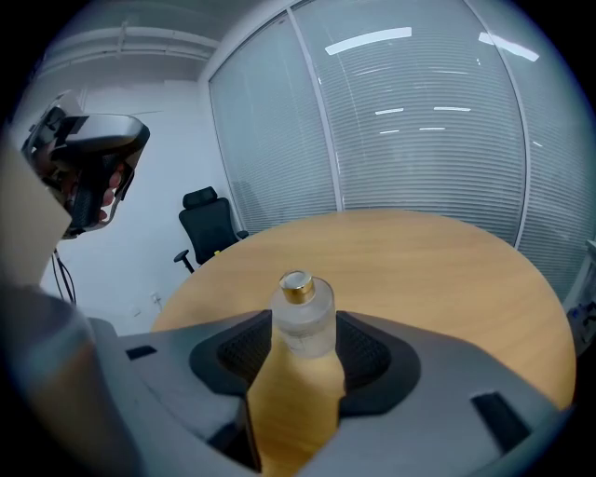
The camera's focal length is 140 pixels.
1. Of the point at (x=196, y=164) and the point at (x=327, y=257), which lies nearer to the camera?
the point at (x=327, y=257)
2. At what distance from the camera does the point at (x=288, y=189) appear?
about 96.9 centimetres
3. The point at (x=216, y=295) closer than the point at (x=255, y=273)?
yes
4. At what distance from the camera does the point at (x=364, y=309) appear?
about 18.1 centimetres
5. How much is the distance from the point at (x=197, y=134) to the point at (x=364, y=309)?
about 187.8 centimetres
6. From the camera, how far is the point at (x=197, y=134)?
about 107.2 centimetres
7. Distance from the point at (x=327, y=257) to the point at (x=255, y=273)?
about 18.2 centimetres
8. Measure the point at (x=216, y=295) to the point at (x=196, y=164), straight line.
about 149.6 centimetres
